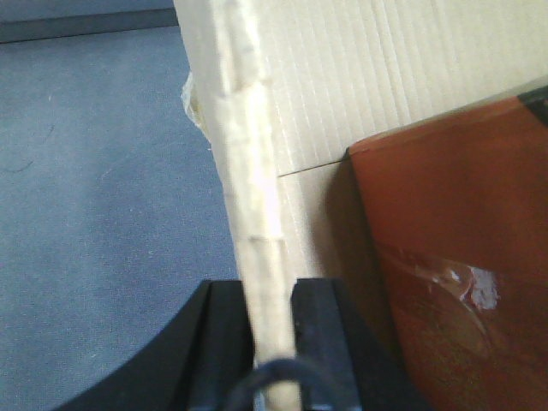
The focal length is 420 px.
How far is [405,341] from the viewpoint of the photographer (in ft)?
0.845

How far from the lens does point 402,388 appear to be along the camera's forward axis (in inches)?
2.67

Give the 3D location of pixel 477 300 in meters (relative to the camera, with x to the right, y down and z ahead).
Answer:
(0.087, 0.046, 0.173)

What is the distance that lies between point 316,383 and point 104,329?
0.491 meters

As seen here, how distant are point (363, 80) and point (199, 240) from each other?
1.140ft

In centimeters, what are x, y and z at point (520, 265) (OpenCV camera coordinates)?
(8.6, 2.6, 14.3)

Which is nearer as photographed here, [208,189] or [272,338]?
[272,338]

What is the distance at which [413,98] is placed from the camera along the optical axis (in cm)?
26.7

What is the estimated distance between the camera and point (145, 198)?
1.852ft

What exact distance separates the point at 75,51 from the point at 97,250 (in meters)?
0.385

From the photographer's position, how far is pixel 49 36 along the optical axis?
719 mm

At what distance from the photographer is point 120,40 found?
781 mm

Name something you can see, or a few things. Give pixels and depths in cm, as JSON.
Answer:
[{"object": "brown cardboard box", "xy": [386, 77], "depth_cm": 26.5}]

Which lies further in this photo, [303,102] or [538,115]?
[303,102]

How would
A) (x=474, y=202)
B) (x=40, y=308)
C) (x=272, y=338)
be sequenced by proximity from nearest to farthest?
(x=272, y=338) → (x=474, y=202) → (x=40, y=308)

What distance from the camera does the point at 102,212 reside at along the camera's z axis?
543 millimetres

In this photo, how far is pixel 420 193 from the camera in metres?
0.189

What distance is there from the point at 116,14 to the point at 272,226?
77.0cm
